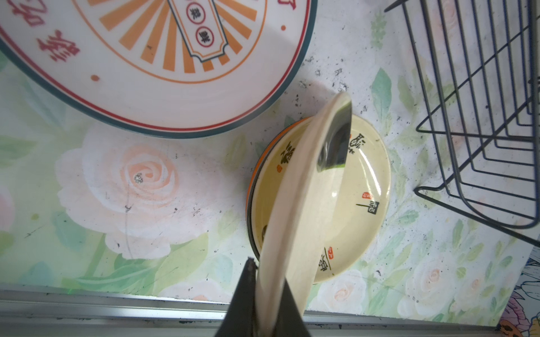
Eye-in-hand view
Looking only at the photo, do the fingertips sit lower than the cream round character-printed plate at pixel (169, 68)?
yes

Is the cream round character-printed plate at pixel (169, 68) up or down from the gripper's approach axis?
up

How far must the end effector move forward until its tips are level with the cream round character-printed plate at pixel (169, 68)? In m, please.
0.070 meters

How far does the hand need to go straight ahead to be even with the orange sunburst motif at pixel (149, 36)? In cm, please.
7.1 centimeters

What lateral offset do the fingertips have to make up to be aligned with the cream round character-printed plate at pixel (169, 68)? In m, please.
left 0.057 meters

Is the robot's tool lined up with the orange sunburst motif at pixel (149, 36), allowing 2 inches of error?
no

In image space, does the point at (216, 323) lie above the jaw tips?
no

